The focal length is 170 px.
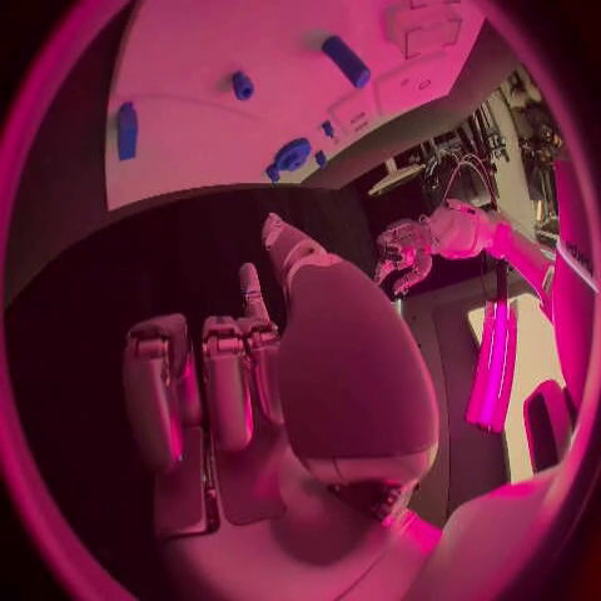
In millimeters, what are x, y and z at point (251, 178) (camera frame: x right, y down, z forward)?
(-74, -159, 245)

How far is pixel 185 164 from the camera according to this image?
0.131 metres

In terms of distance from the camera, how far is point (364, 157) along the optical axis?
0.413 m

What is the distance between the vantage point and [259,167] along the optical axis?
0.228 metres

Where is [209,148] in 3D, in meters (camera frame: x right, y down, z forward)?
(-0.089, -0.125, 0.134)

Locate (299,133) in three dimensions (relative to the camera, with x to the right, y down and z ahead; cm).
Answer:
(0.5, -18.6, 19.3)

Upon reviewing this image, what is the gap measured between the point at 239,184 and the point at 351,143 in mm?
245

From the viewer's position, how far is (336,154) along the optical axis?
319mm

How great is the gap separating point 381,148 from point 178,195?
514 mm

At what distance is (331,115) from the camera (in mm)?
178

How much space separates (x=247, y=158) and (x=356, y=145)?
0.270 m

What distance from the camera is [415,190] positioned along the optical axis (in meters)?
1.753

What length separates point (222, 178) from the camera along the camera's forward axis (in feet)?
0.646

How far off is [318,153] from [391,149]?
1.154 ft

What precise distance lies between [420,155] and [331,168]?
1.473 meters

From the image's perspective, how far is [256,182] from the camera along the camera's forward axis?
0.265m

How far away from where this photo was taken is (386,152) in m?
0.429
